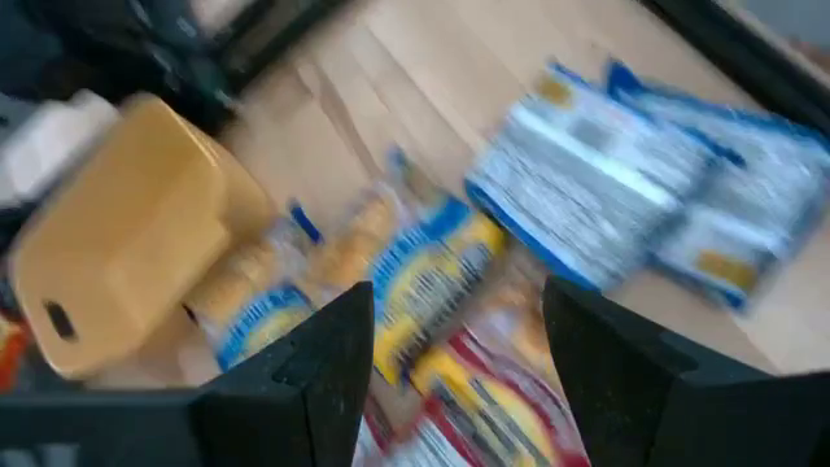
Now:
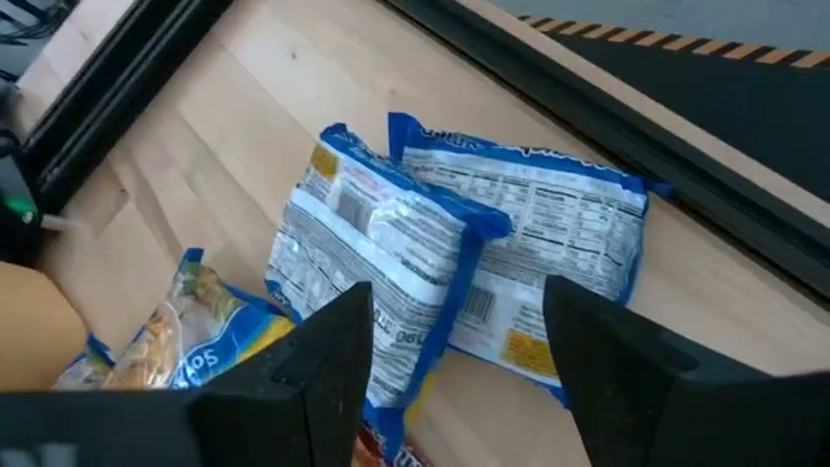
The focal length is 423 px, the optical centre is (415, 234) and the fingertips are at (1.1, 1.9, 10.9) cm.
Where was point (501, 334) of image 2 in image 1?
[695, 248]
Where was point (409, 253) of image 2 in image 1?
[656, 171]
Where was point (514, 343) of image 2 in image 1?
[702, 257]
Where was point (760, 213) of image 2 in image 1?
out of view
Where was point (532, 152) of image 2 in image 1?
[744, 114]
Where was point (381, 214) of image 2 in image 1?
[626, 139]
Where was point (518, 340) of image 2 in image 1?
[706, 255]
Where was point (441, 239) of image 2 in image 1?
[692, 163]
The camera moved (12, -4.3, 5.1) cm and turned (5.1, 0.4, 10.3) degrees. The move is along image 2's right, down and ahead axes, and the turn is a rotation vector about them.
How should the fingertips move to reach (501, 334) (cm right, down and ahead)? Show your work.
In image 1: (695, 248)
Lens distortion: small
With the camera's turn undone = (695, 248) rotated by (-5.1, -0.4, -10.3) degrees = (693, 235)
Disparity in x = 693 − 501 = 192 px
Pixels from centre = 693 − 415 = 278 px
Depth = (focal length × move right − pixels from centre × move ahead) ÷ disparity = (423 × 12 − 278 × 5.1) ÷ 192 = (5076 − 1417.8) ÷ 192 = 3658.2 ÷ 192 = 19.1 cm
Right of the camera = (x − centre x) × depth ÷ focal length = (501 − 415) × 19.1 ÷ 423 = 3.9 cm
Down from the camera = (y − centre y) × depth ÷ focal length = (334 − 234) × 19.1 ÷ 423 = 4.5 cm
From the fingertips = (right, down, depth) − fingertips = (3.9, 4.5, 19.1) − (1.1, 1.9, 10.9) = (2.8, 2.6, 8.2) cm
Between the fingers? no
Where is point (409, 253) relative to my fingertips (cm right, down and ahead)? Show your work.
In image 1: (656, 171)
Lens distortion: small
With the camera's turn undone = (656, 171) rotated by (-5.1, -0.4, -10.3) degrees = (637, 168)
Disparity in x = 637 − 409 = 228 px
Pixels from centre = 637 − 415 = 222 px
Depth = (focal length × move right − pixels from centre × move ahead) ÷ disparity = (423 × 12 − 222 × 5.1) ÷ 228 = (5076 − 1132.2) ÷ 228 = 3943.8 ÷ 228 = 17.3 cm
Right of the camera = (x − centre x) × depth ÷ focal length = (409 − 415) × 17.3 ÷ 423 = -0.2 cm
Down from the camera = (y − centre y) × depth ÷ focal length = (253 − 234) × 17.3 ÷ 423 = 0.8 cm
From the fingertips = (right, down, depth) − fingertips = (-0.2, 0.8, 17.3) − (1.1, 1.9, 10.9) = (-1.3, -1.1, 6.4) cm
Between the fingers? no
